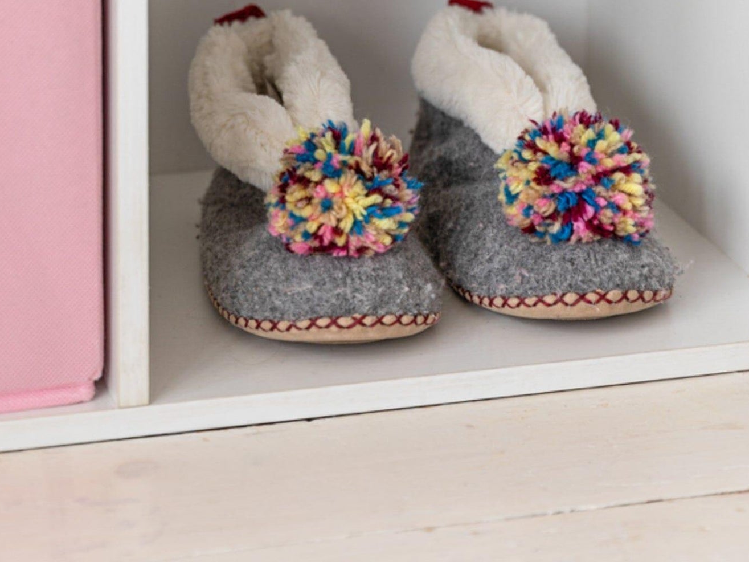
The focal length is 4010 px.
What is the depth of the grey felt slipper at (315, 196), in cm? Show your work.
Edge pixels: (288, 10), (288, 342)
Real span across the line of sight ≈ 14.4 cm
Span in the image = 342 - 10 = 332 px
Depth = focal length * real span / span in the image = 4010 * 14.4 / 332 = 173.9 cm
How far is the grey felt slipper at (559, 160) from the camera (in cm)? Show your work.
Edge pixels: (529, 14), (529, 318)
Real span across the line of sight ≈ 13.5 cm
Span in the image = 318 - 14 = 304 px
Depth = focal length * real span / span in the image = 4010 * 13.5 / 304 = 178.1 cm
